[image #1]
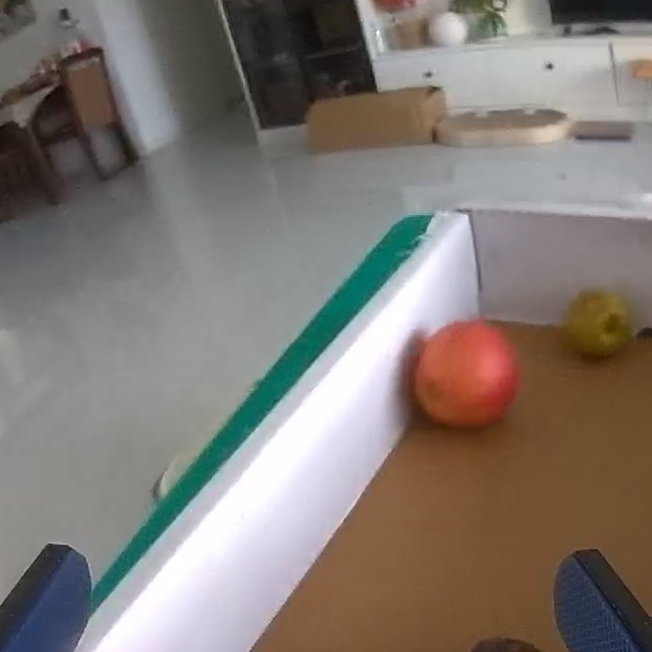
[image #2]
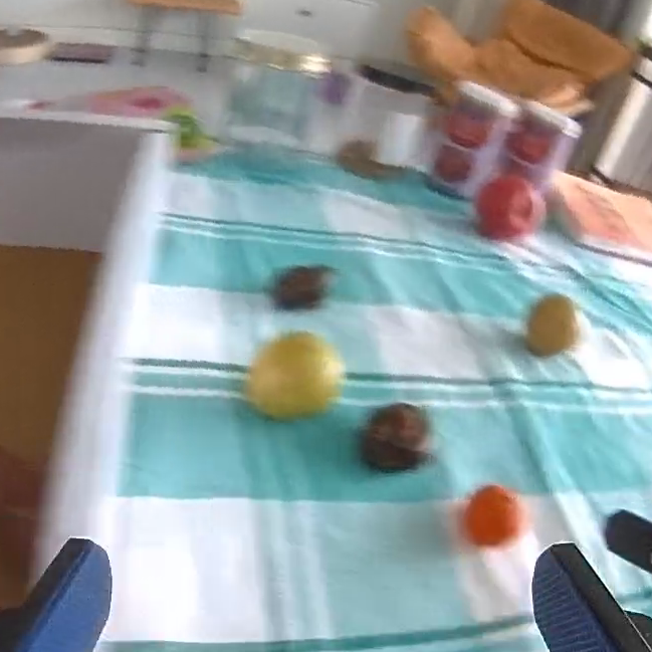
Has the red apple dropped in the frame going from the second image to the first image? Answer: Yes
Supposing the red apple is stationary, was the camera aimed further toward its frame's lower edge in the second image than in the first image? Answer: Yes
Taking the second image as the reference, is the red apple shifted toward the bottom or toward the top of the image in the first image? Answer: Toward the bottom
